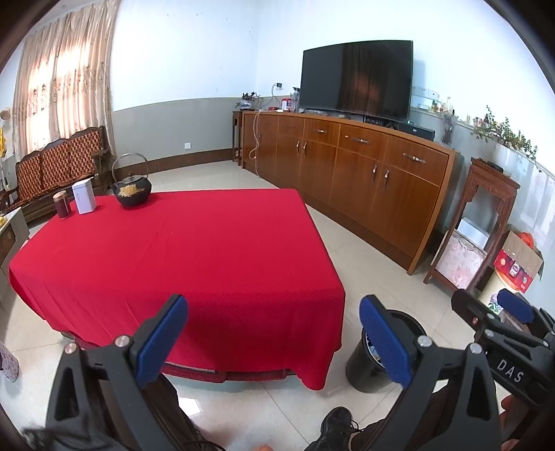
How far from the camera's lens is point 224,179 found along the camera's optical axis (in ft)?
7.503

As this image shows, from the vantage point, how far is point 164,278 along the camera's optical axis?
382 millimetres

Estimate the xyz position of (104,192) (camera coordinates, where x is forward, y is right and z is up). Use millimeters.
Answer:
(1787, -1854, 485)

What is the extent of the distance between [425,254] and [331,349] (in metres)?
1.075

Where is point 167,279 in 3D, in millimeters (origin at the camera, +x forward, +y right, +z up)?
(383, -206, -87)

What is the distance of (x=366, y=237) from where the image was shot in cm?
133.2

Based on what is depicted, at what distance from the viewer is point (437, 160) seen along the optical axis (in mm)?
767

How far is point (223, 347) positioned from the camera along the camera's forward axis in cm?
44.4

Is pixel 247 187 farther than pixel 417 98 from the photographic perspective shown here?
Yes

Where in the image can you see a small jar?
[62, 205]

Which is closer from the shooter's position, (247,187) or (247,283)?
(247,283)

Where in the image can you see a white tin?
[84, 196]

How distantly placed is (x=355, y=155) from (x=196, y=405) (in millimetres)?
1521

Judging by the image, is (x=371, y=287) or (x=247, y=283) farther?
(x=371, y=287)

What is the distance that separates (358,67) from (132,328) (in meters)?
2.009

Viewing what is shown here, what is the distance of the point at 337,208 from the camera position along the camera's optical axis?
150.1cm

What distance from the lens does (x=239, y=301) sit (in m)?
0.367

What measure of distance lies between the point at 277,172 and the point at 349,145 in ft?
3.019

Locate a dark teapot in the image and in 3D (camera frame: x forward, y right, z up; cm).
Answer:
(133, 192), at (61.4, -47.9, 15.3)

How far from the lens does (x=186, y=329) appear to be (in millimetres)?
399
